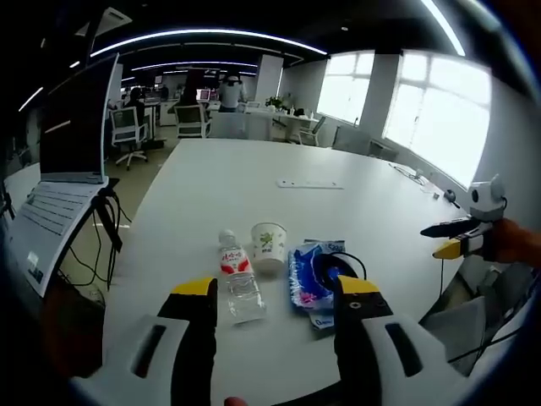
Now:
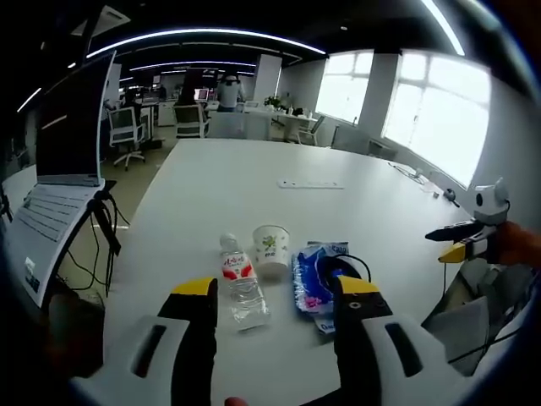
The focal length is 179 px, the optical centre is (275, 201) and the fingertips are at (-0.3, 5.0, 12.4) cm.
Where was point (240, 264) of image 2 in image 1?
[237, 259]
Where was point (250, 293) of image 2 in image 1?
[247, 287]
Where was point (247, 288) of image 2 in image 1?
[243, 283]
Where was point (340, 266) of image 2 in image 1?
[336, 263]
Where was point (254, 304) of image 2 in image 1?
[250, 297]
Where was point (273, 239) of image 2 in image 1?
[270, 236]
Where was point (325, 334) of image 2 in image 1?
[319, 329]
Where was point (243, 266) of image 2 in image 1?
[240, 260]
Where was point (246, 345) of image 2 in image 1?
[243, 340]
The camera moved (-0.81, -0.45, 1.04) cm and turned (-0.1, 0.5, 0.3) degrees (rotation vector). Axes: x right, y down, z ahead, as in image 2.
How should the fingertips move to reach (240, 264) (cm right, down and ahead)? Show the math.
Same point in image 1: (237, 259)
Lens distortion: small
Without the rotation = (237, 259) rotated by (0.1, -0.5, -0.3) degrees = (236, 259)
Disparity in y = 259 - 264 = -5 px, too small to triangulate
Estimated depth ≈ 25.9 cm
Right of the camera ≈ -5.5 cm
Down from the camera ≈ 9.6 cm
From the fingertips = (right, down, depth) - fingertips = (-5.5, 9.6, 25.9) - (-0.3, 5.0, 12.4) = (-5.2, 4.6, 13.5) cm
Would closing now pinch that exact spot? no
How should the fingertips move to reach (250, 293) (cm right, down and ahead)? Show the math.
Same point in image 1: (247, 287)
Lens distortion: small
Without the rotation = (247, 287) rotated by (0.1, -0.5, -0.3) degrees = (246, 287)
Disparity in y = 287 - 293 = -6 px, too small to triangulate
Estimated depth ≈ 24.4 cm
Right of the camera ≈ -3.8 cm
Down from the camera ≈ 14.0 cm
From the fingertips = (right, down, depth) - fingertips = (-3.8, 14.0, 24.4) - (-0.3, 5.0, 12.4) = (-3.5, 9.0, 12.0) cm
Would closing now pinch that exact spot? no
